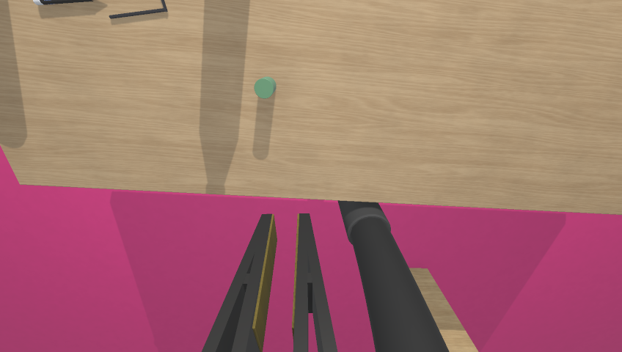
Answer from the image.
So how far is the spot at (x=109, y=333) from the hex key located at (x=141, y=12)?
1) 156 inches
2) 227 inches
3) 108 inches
3
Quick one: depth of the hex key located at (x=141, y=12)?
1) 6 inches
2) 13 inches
2
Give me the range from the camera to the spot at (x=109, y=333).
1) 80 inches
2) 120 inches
1
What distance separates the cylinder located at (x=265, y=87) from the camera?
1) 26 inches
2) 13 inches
2
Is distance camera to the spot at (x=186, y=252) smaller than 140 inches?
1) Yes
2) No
1
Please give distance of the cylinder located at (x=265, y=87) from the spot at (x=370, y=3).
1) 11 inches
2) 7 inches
2
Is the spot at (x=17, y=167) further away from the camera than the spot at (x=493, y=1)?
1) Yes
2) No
1
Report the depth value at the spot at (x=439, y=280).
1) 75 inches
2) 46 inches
1
